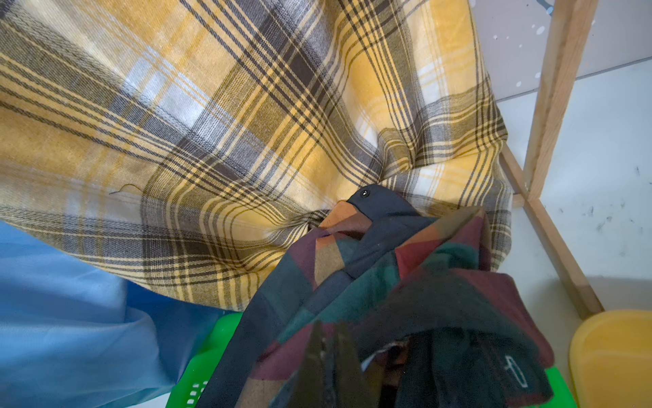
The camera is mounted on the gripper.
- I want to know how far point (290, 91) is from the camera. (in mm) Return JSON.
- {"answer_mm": 211}
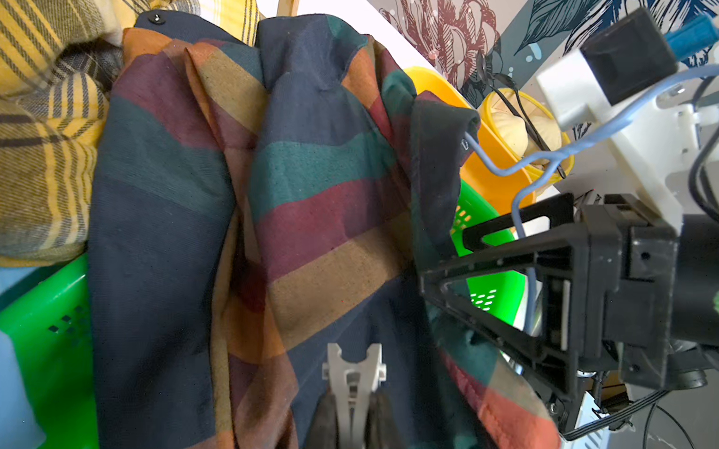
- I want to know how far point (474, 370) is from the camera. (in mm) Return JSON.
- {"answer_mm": 177}
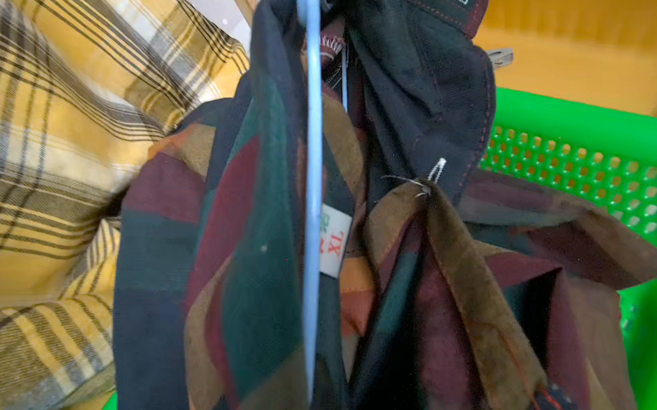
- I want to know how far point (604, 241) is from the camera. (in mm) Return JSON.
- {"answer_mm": 214}
